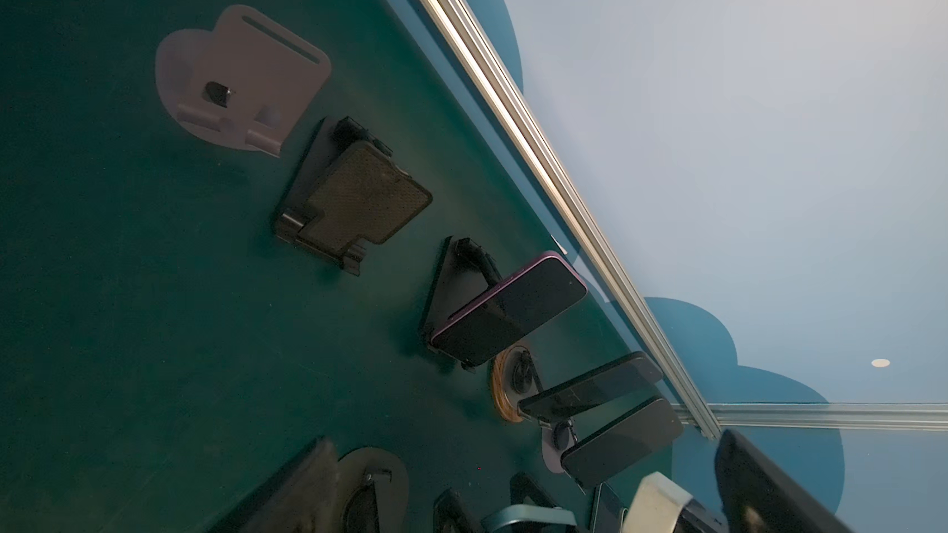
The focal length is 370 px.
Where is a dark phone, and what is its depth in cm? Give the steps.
Position in the image: (644, 431)
Edges: (569, 475), (674, 413)
Apparent size = √((674 - 569)² + (475 - 413)²) = 122 px
Physical size ≈ 14.2 cm
Depth = focal length × physical size / apparent size = 370 × 14.2 / 122 = 43.1 cm
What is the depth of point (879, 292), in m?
0.55
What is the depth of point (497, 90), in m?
0.43
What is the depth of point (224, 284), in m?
0.25
